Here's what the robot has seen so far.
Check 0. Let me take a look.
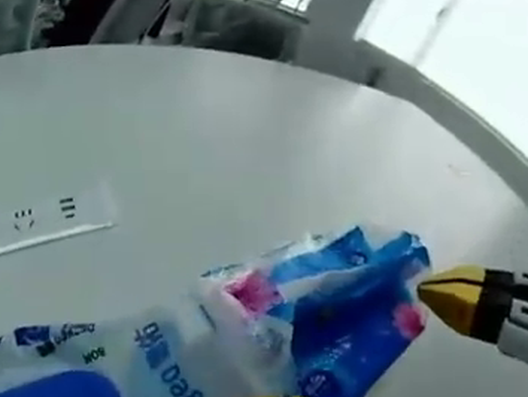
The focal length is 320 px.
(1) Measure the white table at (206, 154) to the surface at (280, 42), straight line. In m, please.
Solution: ~0.981 metres
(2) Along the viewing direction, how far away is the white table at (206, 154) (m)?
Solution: ~0.373 metres
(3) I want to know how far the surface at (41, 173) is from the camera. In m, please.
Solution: ~0.265 metres
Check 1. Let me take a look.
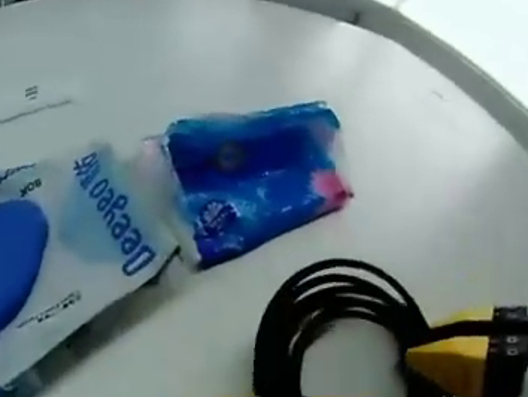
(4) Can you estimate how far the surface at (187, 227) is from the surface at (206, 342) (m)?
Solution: ~0.058 metres
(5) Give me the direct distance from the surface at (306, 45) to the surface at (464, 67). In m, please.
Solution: ~1.725 metres
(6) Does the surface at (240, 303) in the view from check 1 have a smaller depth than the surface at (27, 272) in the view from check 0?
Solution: Yes
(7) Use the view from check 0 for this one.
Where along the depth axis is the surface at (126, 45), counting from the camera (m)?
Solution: ~0.671 metres
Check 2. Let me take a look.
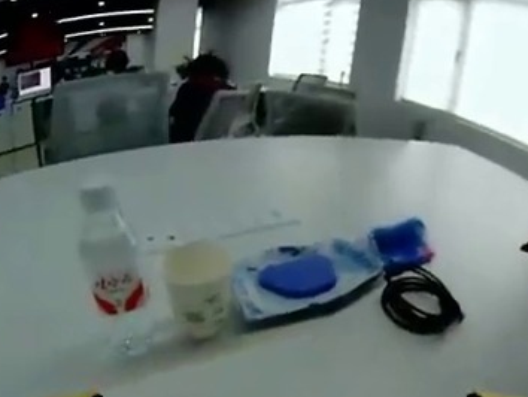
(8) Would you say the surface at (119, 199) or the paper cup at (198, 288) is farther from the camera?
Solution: The surface at (119, 199)
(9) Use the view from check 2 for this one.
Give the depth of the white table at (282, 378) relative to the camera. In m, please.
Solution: ~0.269 metres
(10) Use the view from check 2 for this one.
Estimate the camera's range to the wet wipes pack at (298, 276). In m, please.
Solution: ~0.396 metres
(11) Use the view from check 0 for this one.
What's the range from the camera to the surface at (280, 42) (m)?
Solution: ~1.159 metres
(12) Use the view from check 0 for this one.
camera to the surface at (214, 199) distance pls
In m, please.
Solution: ~0.314 metres
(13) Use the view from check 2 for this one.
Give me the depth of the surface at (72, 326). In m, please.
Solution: ~0.307 metres
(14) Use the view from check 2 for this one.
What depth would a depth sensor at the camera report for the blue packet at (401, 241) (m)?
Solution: ~0.473 metres
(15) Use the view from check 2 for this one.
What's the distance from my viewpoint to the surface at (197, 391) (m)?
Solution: ~0.250 metres
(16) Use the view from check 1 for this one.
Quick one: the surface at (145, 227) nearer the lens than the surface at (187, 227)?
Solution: Yes
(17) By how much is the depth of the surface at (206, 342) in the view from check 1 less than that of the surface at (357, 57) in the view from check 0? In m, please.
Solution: 2.297 metres
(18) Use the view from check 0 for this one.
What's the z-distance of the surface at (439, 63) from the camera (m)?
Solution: ~1.908 metres
